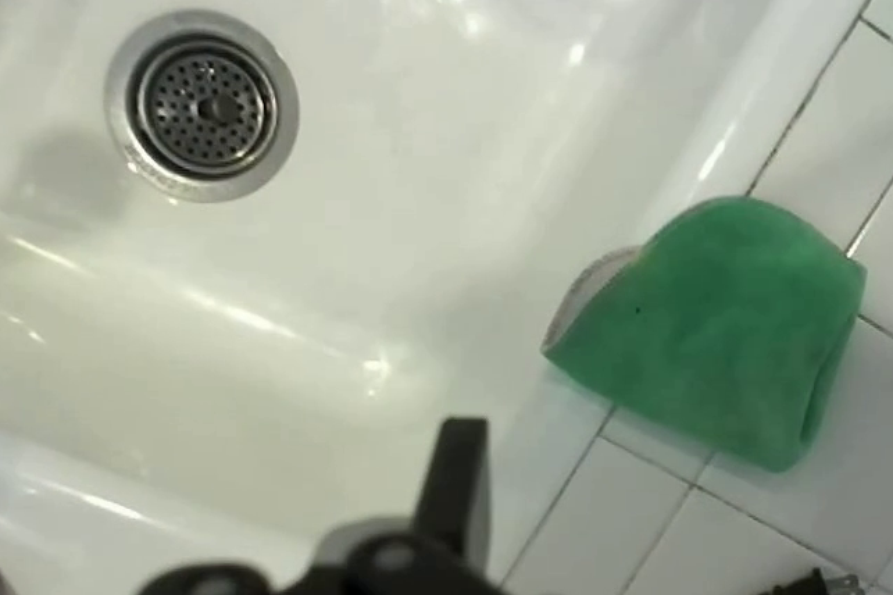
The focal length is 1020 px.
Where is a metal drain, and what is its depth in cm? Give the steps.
Pixel: (202, 96)
Edges: (202, 11), (202, 200)
Size in pixels = 200 - 11 = 189 px
Physical size: about 11.3 cm
Distance = focal length * physical size / size in pixels = 1020 * 11.3 / 189 = 61.0 cm
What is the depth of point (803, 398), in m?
0.46
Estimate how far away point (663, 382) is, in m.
0.46
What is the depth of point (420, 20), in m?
0.63
